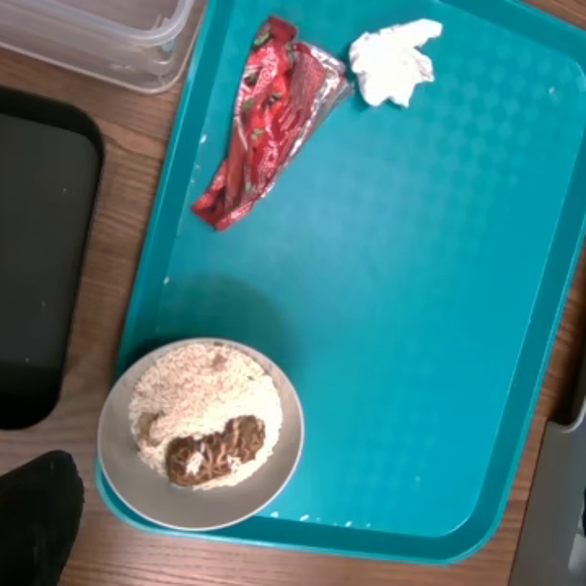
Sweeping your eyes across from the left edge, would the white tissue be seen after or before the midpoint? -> After
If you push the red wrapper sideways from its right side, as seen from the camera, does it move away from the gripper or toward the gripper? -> Away from the gripper
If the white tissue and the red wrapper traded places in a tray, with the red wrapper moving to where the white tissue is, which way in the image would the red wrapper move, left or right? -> Right
